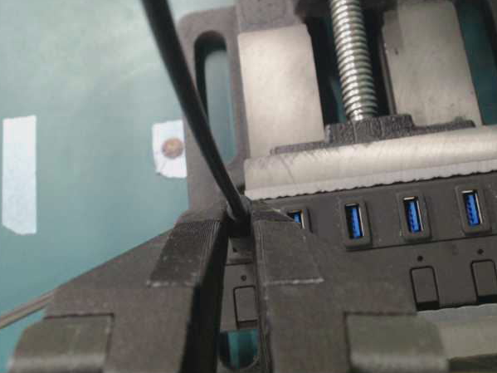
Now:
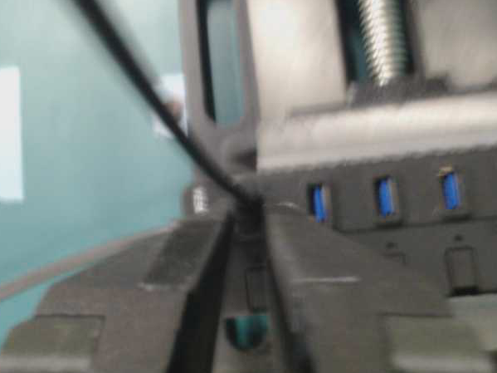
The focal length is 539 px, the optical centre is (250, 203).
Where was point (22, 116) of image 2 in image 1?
[39, 158]
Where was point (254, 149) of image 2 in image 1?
[243, 184]
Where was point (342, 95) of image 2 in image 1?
[320, 135]
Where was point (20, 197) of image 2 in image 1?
[34, 230]
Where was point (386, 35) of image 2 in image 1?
[357, 83]
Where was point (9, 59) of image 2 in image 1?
[28, 107]
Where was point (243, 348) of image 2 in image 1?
[235, 368]
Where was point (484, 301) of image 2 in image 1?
[445, 314]
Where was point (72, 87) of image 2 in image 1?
[84, 132]
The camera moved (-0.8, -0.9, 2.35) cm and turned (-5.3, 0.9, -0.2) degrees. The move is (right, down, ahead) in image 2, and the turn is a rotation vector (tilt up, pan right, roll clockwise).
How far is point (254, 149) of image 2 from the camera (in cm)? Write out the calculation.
Match in image 1: (243, 184)
Lens distortion: small
With the camera's turn undone = (243, 184) rotated by (5.3, -0.9, 0.2) degrees = (235, 134)
Shift in x = 235 - 254 = -19 px
Pixels from centre = 235 - 250 = -15 px
Depth = (focal length * move right - pixels from centre * move ahead) / shift = (539 * (-0.8) - (-15) * 2.35) / (-19) = (-431.2 - (-35.25)) / (-19) = -395.95 / (-19) = 20.8 cm
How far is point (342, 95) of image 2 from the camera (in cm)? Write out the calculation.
Match in image 1: (320, 135)
Lens distortion: small
With the camera's turn undone = (320, 135) rotated by (5.3, -0.9, 0.2) degrees = (313, 84)
Shift in x = 313 - 342 = -29 px
Pixels from centre = 313 - 250 = 63 px
Depth = (focal length * move right - pixels from centre * move ahead) / shift = (539 * (-0.8) - 63 * 2.35) / (-29) = (-431.2 - 148.05) / (-29) = -579.25 / (-29) = 20.0 cm
